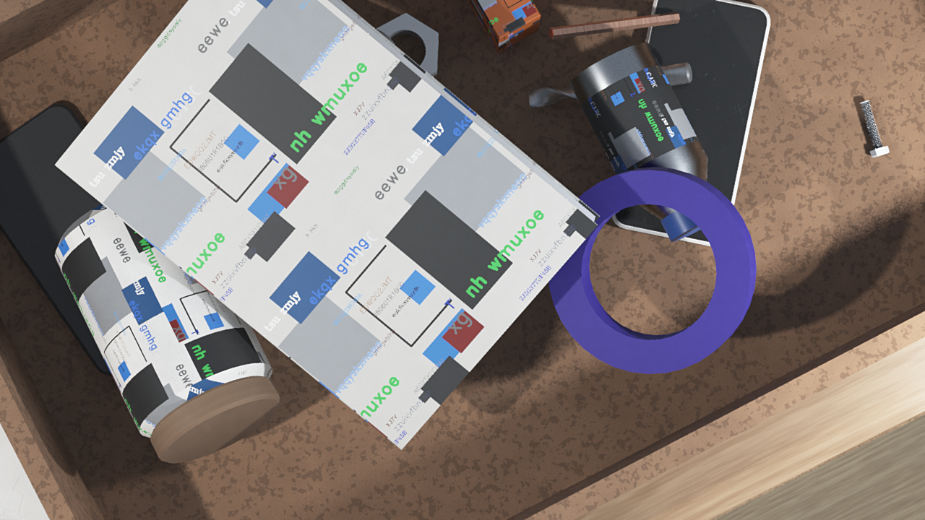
If I drew a straight line from the surface at (415, 156) to the bolt at (873, 131), how long would it be, in metres? Just the number. -> 0.29
Tell me how far into the scene the bolt at (873, 131) sits, measured from the camera. Report lengths in metres. Just the number. -> 1.85
How much distance lies between the book at (330, 198) and the bottle at (641, 123), point to point, in metres? Just the number. -> 0.18
